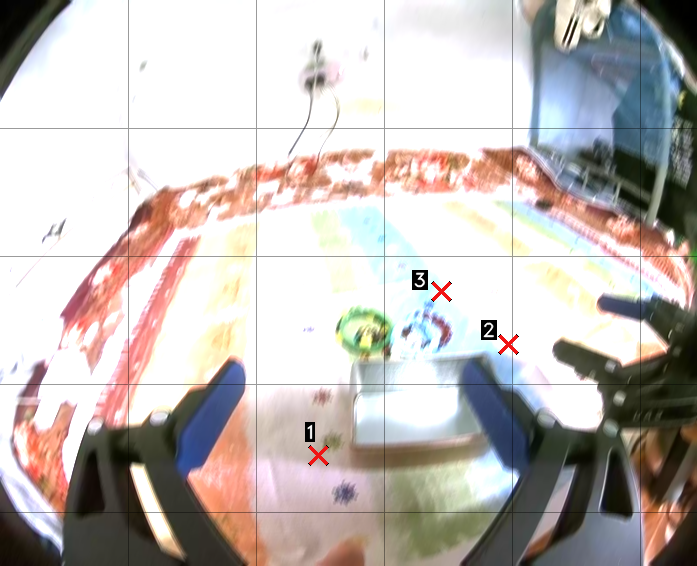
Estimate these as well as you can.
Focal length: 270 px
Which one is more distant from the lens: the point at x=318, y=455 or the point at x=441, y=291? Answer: the point at x=441, y=291
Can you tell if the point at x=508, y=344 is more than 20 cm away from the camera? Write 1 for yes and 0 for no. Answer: 1
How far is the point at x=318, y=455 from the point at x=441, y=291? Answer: approximately 32.6 cm
